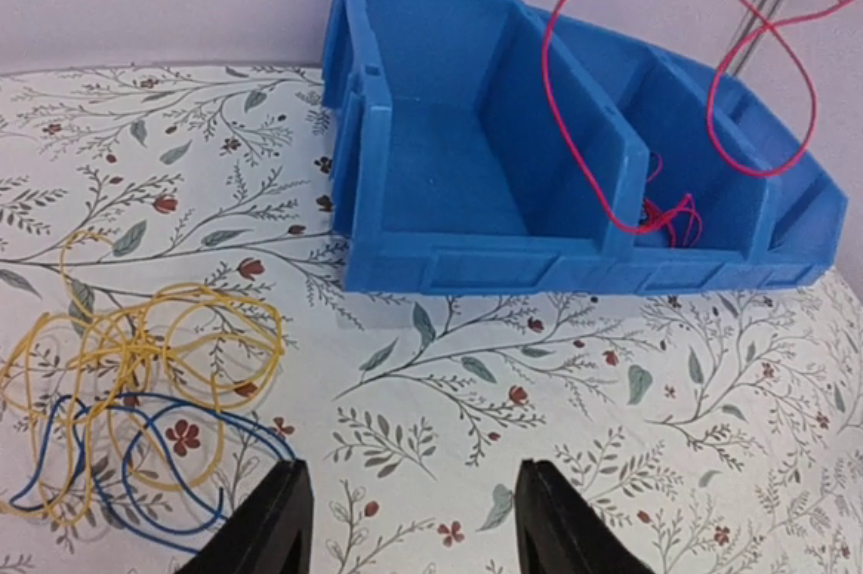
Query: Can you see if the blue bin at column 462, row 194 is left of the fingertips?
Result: no
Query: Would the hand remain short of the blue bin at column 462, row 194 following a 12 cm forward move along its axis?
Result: yes
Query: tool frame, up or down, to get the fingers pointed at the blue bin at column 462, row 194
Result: down
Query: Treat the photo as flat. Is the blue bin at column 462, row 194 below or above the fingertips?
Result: above
